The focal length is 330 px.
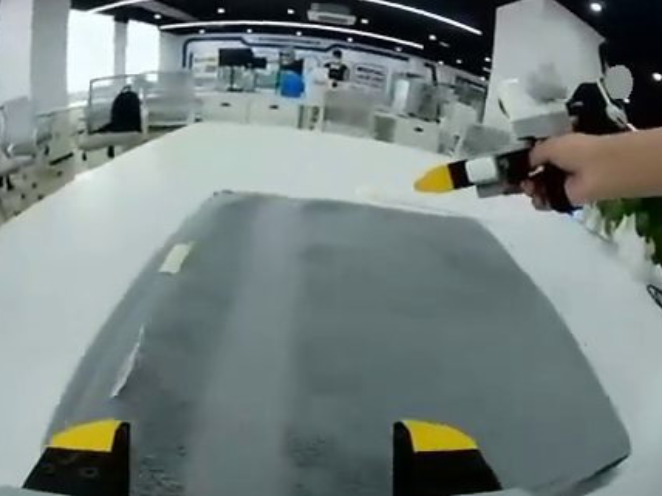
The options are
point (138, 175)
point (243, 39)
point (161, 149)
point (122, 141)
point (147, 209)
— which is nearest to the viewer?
point (147, 209)

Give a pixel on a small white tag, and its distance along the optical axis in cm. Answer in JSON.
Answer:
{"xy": [174, 258], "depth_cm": 25.0}

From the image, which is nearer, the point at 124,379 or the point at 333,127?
the point at 124,379

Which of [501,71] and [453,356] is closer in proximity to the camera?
[453,356]

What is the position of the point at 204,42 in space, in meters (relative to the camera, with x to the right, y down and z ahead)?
(-2.155, -3.952, 4.967)

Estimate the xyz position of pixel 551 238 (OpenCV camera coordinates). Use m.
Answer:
(0.417, -0.027, 0.514)

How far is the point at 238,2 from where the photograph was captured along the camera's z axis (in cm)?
455.3

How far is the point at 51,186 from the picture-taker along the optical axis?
7.201ft

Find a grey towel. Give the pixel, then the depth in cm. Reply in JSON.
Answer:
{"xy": [333, 328], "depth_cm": 21.2}

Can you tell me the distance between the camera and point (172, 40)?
15.902 ft

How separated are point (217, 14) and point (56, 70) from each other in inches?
130.71

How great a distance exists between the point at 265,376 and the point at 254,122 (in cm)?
263.4

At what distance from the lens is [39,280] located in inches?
7.33

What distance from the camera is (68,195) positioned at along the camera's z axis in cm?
33.8

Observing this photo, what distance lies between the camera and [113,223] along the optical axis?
287 millimetres

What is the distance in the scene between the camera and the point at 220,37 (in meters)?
4.969

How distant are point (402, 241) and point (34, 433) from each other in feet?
1.169

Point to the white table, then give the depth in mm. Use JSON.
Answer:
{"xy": [8, 303], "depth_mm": 155}

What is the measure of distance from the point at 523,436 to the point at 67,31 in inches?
199.26

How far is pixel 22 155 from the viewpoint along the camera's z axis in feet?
5.905
